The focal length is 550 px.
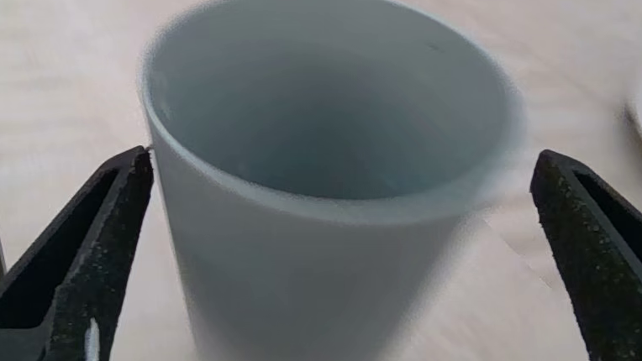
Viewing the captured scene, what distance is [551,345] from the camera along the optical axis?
200 millimetres

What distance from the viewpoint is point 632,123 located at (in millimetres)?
320

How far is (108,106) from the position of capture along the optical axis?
26.4 cm

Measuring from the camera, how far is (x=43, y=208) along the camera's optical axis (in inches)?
8.27

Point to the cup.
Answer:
(323, 214)

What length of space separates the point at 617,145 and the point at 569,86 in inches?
2.27

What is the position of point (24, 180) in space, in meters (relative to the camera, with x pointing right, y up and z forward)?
(-0.124, 0.000, 0.221)

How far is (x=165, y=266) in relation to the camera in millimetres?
198

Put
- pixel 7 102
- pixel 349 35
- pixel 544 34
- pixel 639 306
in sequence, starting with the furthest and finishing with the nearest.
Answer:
pixel 544 34 → pixel 7 102 → pixel 349 35 → pixel 639 306

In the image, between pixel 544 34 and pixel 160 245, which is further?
pixel 544 34

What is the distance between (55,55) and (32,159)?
0.284 ft

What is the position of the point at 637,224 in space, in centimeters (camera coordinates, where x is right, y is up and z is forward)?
(5.5, -0.8, 10.0)

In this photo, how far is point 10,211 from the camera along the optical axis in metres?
0.209

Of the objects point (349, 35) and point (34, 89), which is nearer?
point (349, 35)

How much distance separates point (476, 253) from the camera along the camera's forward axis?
229 millimetres

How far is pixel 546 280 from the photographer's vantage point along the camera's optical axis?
22.3cm

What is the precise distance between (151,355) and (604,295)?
0.432ft

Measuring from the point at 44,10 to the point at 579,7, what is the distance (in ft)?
1.255
